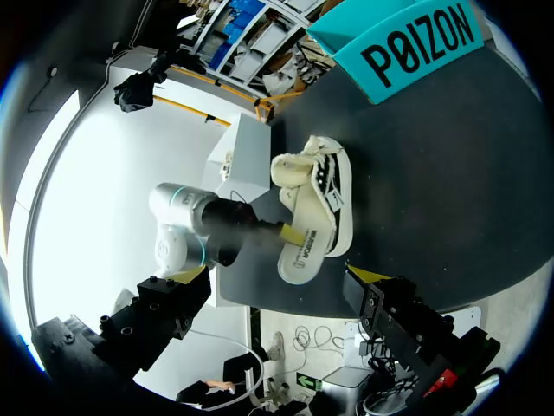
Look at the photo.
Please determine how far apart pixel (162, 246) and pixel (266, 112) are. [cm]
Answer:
239.6 cm
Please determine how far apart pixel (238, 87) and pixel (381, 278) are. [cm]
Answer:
271.8 cm
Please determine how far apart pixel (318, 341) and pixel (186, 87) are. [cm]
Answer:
286.7 cm
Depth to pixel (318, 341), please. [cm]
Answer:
103.9 cm
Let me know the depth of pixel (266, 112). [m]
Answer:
2.293 m
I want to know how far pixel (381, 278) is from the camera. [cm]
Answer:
7.8 cm
